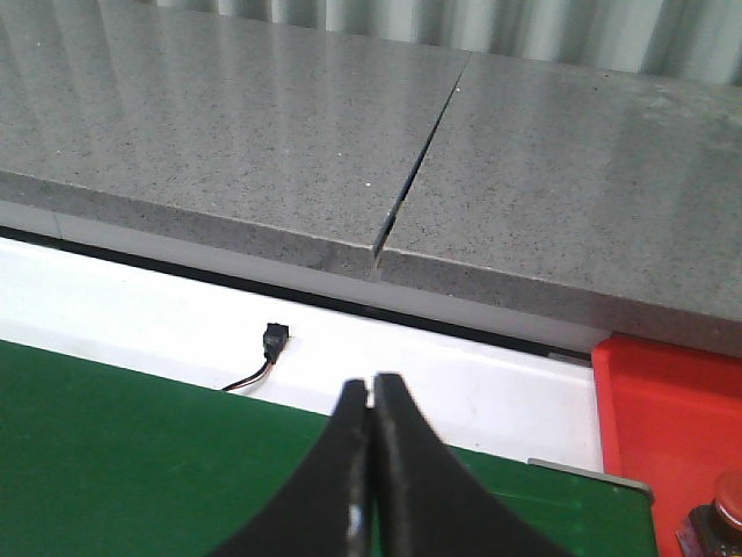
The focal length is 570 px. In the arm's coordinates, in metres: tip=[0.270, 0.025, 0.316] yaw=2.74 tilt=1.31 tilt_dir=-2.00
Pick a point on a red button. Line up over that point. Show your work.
Red button: pixel (724, 503)
Spot straight below the gripper: below the picture
Gap right in the picture ≈ 0.234 m
Gap up in the picture ≈ 0.131 m
Picture right, in the arm's axes = (cos(yaw), sin(yaw)) = (cos(2.74), sin(2.74)) = (-0.920, 0.391)
Picture up, in the arm's axes = (-sin(yaw), cos(yaw)) = (-0.391, -0.920)
Move = gap right × picture right + gap up × picture up = 0.234 × (-0.920, 0.391) + 0.131 × (-0.391, -0.920) = (-0.267, -0.029) m
Goal = tip + move = (0.270, 0.025) + (-0.267, -0.029) = (0.003, -0.004) m
Length of the move = √((-0.267)² + (-0.029)²) = 0.269 m
Already lined up (within 0.02 m)? 0.269 ≥ 0.02, so no
